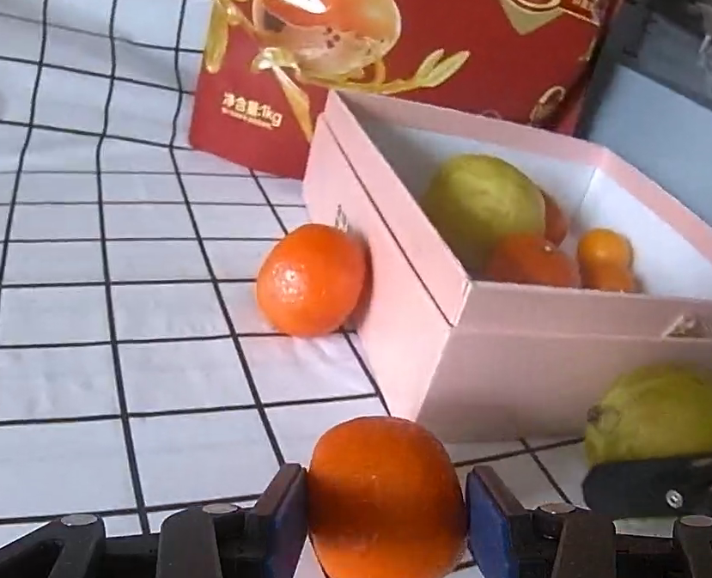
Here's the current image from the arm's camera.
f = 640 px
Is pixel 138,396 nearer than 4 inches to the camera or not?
No
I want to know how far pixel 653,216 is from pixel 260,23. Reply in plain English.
It comes to 10.3 inches.
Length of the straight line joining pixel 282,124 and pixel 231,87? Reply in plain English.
Around 1.6 inches, point to point.
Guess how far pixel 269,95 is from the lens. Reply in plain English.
Somewhere near 14.6 inches.
